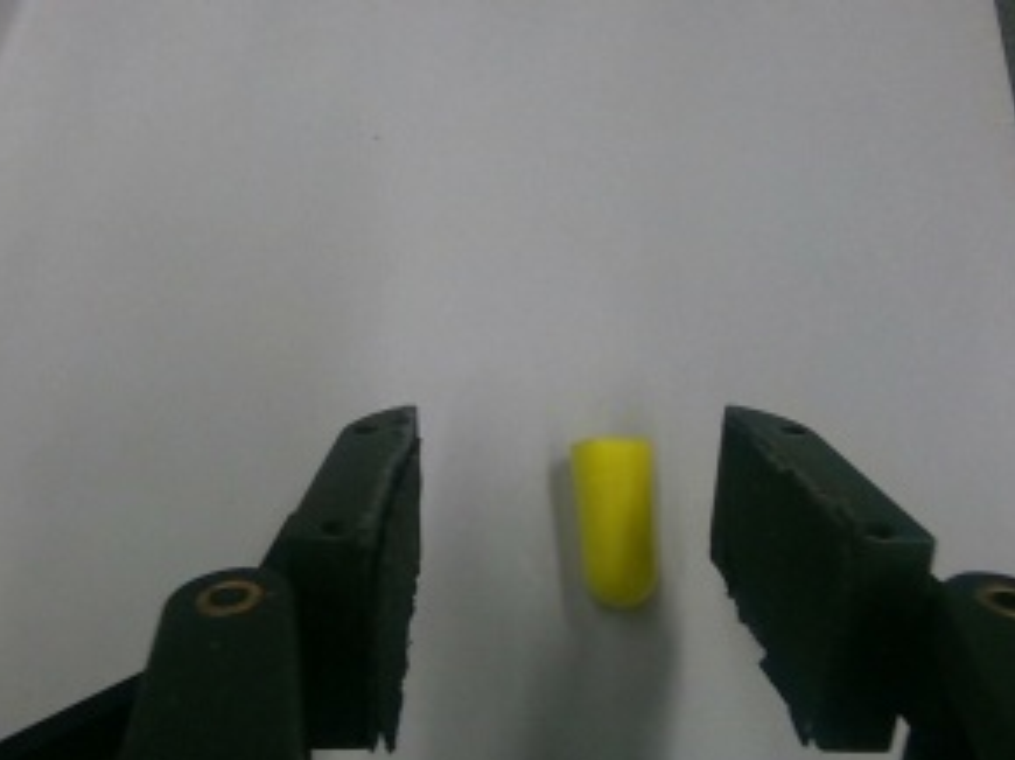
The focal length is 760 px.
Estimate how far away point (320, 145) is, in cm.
14.3
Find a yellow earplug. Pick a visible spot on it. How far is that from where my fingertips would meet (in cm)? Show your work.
Where the fingertips would meet: pixel (568, 471), depth ≈ 11.4 cm
Yellow earplug: pixel (614, 520), depth ≈ 11.4 cm
Ahead = object depth - fingertip depth = 11.4 - 11.4 = 0.0 cm
Right of the fingertips ≈ 0.7 cm
Down from the fingertips ≈ 0.7 cm
Distance = √(ahead² + right² + down²) = √(0.0² + 0.7² + 0.7²) = 1.0 cm
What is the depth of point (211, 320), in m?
0.13
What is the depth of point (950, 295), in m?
0.14
